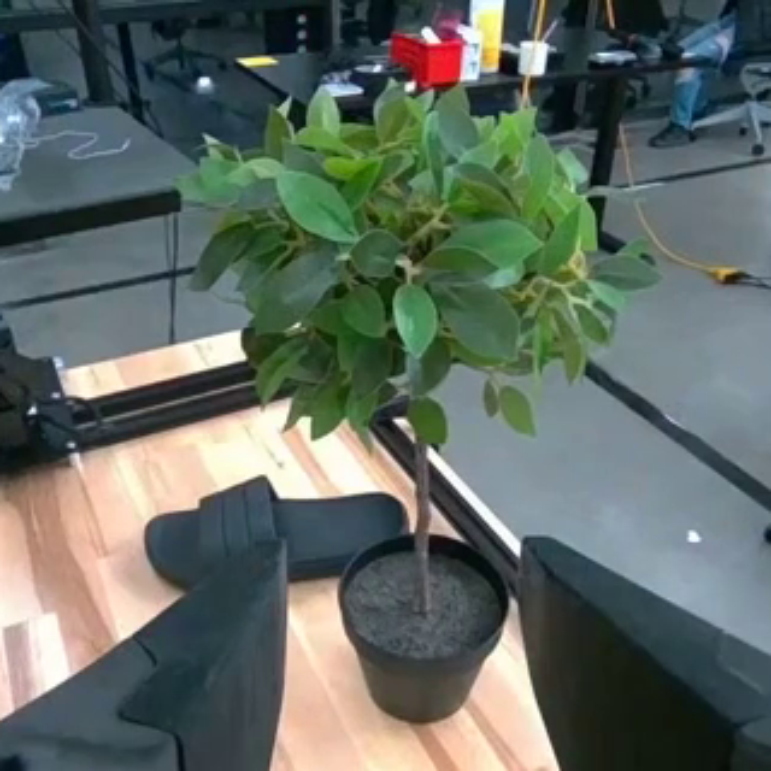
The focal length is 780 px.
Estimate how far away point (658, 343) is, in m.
2.99
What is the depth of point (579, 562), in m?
0.09
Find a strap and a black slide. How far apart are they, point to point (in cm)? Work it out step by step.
Strap: at (237, 526), depth ≈ 70.1 cm
Black slide: at (328, 528), depth ≈ 72.9 cm
Offset across the image ≈ 8.2 cm
Depth offset = 72.9 - 70.1 = 2.8 cm
Distance = √(offset across the image² + depth offset²) = √(8.2² + 2.8²) = 8.7 cm
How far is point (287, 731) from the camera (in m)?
0.60
